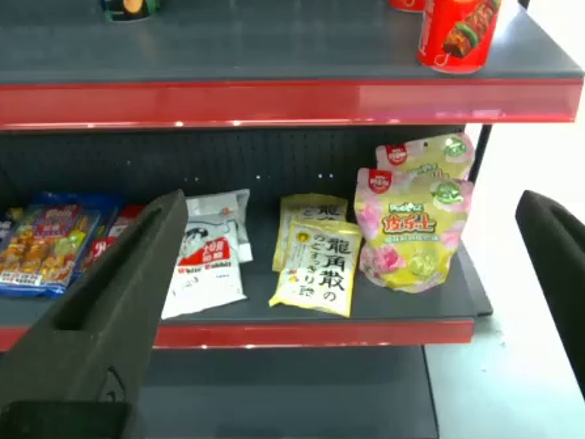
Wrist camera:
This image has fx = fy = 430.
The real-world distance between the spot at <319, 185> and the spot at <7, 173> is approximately sixty-one centimetres.
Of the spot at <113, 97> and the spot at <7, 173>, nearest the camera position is the spot at <113, 97>.
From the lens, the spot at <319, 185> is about eighty-seven centimetres away.
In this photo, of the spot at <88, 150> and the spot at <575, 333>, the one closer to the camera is the spot at <575, 333>.
